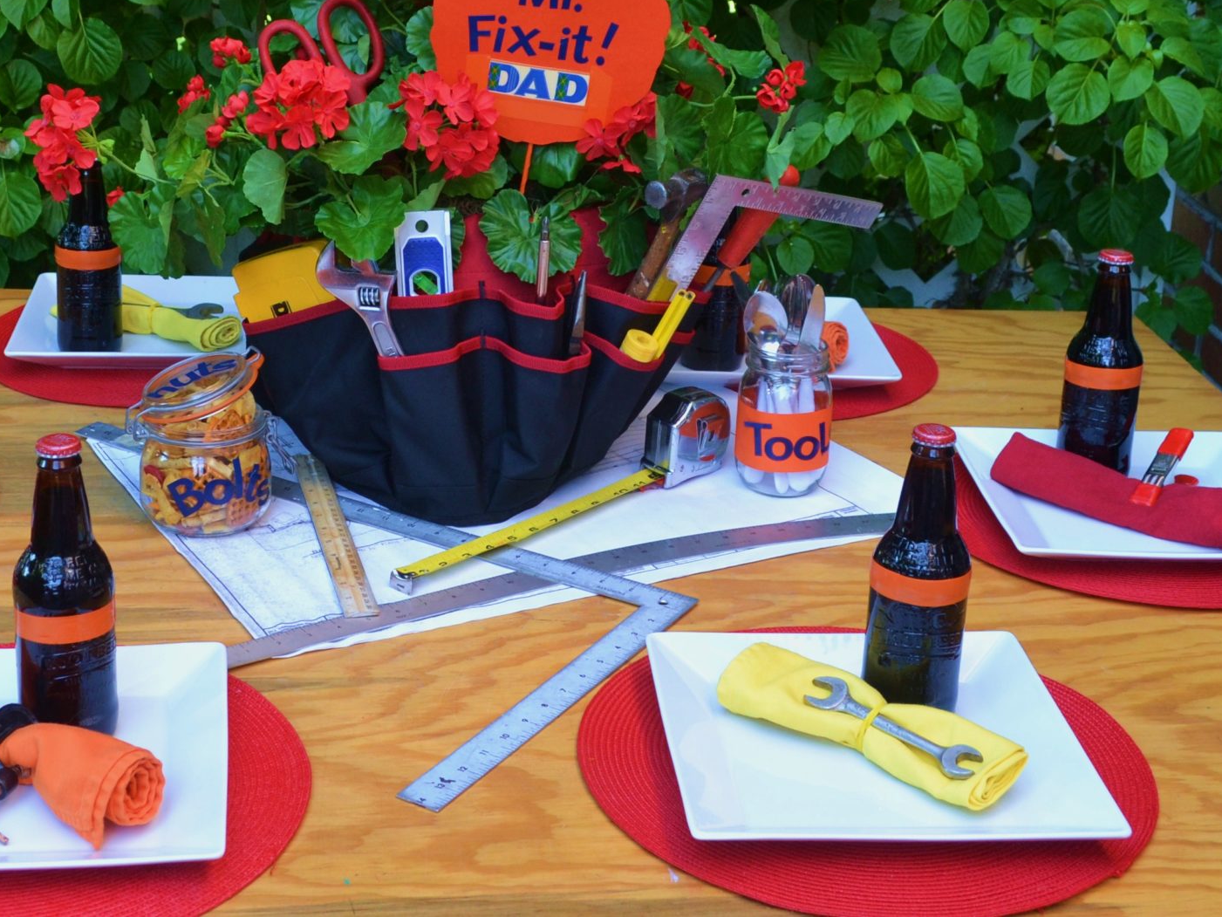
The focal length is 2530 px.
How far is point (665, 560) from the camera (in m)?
1.881
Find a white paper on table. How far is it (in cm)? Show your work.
Location: (692, 507)
Edge pixels: (196, 567), (893, 500)
Apparent size = √((893 - 196)² + (567 - 500)²) = 700 px
True size ≈ 53.0 cm
Depth = focal length × true size / apparent size = 2530 × 53.0 / 700 = 191.6 cm
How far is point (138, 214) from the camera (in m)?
1.913
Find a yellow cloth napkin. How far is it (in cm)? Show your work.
Location: (786, 706)
Edge pixels: (722, 673), (1013, 780)
Apparent size = √((1013 - 722)² + (780 - 673)²) = 310 px
True size ≈ 19.9 cm
Depth = focal length × true size / apparent size = 2530 × 19.9 / 310 = 162.4 cm
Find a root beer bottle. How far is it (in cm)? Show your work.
Location: (66, 602)
Edge pixels: (56, 434), (72, 723)
Apparent size = √((72 - 56)² + (723 - 434)²) = 289 px
True size ≈ 18.1 cm
Depth = focal length × true size / apparent size = 2530 × 18.1 / 289 = 158.5 cm
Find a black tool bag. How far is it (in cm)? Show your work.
Location: (460, 396)
Edge pixels: (262, 403), (657, 386)
Apparent size = √((657 - 262)² + (403 - 386)²) = 395 px
True size ≈ 29.9 cm
Depth = focal length × true size / apparent size = 2530 × 29.9 / 395 = 191.5 cm
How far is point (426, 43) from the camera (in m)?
1.944
